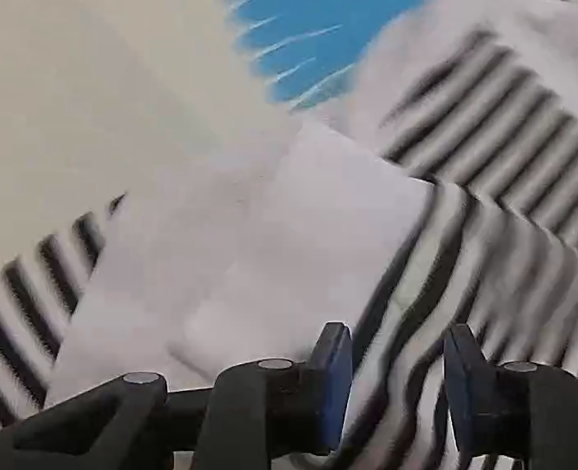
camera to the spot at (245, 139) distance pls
25.0 cm or so.

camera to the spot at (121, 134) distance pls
24.1 cm or so.

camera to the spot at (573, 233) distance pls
25.9 cm or so.

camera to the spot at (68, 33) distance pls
24.8 cm or so.

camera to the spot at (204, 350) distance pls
21.5 cm or so.

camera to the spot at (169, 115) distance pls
24.7 cm or so.

